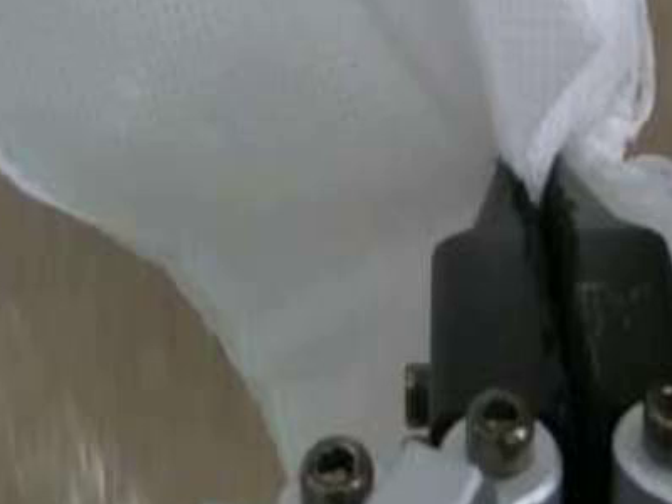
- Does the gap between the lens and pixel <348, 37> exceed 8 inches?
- No
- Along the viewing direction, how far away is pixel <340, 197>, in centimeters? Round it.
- Maybe 16 centimeters.
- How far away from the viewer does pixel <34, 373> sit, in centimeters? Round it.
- 48 centimeters or so.
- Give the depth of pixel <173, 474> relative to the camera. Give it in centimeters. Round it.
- I'd estimate 45 centimeters.
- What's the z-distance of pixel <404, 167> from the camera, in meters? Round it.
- Looks like 0.15 meters.
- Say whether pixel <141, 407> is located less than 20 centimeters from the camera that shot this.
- No
